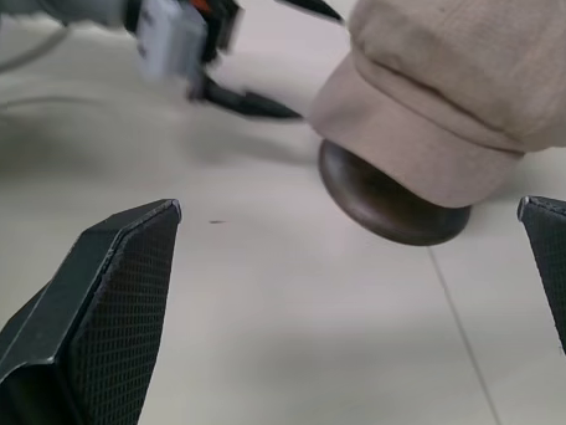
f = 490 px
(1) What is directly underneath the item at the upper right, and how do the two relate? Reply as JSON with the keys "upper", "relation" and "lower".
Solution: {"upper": "beige cap", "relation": "on", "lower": "dark brown rounded object"}
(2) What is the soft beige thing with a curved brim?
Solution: It is a fabric cap, in a newsboy or baker boy style.
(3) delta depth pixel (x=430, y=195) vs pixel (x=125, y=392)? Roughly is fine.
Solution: 29 cm
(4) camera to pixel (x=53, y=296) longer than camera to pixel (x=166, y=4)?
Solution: no
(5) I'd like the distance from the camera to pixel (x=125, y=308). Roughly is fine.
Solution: 7 cm
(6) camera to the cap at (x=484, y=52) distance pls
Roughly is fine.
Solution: 30 cm
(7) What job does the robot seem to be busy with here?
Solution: It seems to be handling a hat, either placing it on or taking it off a dark rounded stand, though a single photo doesn't show which.
